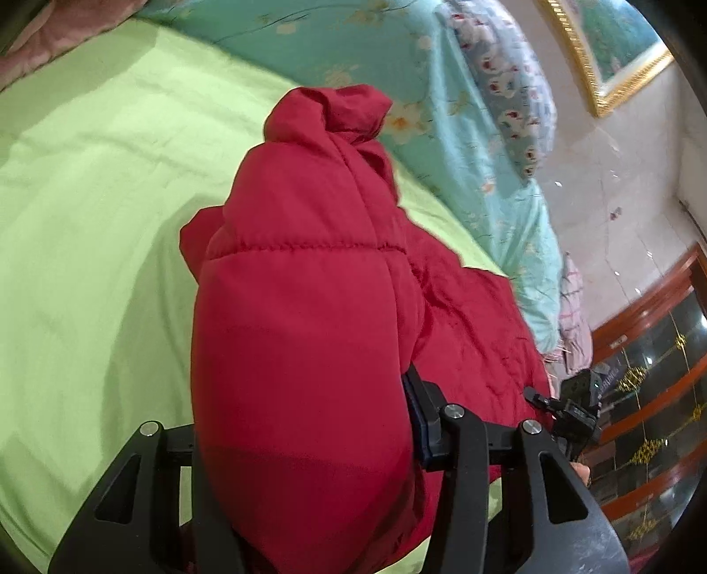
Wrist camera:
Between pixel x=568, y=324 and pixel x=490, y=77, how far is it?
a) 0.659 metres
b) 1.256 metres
b)
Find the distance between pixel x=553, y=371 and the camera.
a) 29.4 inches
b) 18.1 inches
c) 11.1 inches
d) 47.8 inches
d)
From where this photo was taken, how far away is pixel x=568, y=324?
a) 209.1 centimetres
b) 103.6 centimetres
b)
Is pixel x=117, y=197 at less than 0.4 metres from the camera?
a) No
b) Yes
b)
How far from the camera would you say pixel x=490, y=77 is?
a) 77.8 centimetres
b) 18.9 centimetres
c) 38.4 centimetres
c)
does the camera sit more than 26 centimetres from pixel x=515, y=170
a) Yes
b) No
a)
